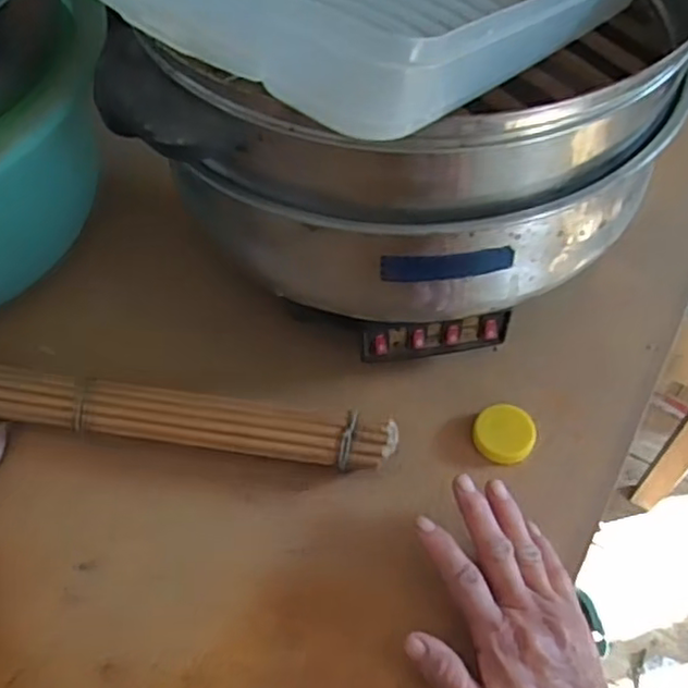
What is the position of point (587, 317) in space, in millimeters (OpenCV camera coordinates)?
(184, -20, 531)

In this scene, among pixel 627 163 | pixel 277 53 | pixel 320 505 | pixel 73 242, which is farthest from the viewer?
pixel 73 242

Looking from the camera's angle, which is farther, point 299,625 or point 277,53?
point 299,625

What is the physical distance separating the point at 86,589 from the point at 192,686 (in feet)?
0.304

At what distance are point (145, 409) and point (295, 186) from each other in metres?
0.210

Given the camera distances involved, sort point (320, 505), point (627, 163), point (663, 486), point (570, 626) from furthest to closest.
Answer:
1. point (663, 486)
2. point (320, 505)
3. point (570, 626)
4. point (627, 163)

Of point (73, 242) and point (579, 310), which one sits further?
point (73, 242)

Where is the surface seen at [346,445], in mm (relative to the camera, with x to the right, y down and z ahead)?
(2, 65, 450)

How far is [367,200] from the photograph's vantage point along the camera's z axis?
0.342m

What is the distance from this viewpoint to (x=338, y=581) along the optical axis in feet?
1.408

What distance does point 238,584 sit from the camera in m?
0.434

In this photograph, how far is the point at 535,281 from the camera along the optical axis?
391 millimetres

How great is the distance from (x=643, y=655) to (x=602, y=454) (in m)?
0.917

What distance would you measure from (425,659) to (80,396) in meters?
0.276

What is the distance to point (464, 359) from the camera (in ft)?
1.705

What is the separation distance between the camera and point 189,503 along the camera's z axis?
0.469 m

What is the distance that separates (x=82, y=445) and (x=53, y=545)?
7.2 centimetres

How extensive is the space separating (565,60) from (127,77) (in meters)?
0.253

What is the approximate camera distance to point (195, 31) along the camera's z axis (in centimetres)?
27.4

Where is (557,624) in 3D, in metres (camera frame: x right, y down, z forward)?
(0.118, 0.155, 0.387)

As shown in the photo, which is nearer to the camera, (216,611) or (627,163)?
(627,163)

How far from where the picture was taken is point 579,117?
0.304 meters

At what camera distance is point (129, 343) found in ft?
1.804
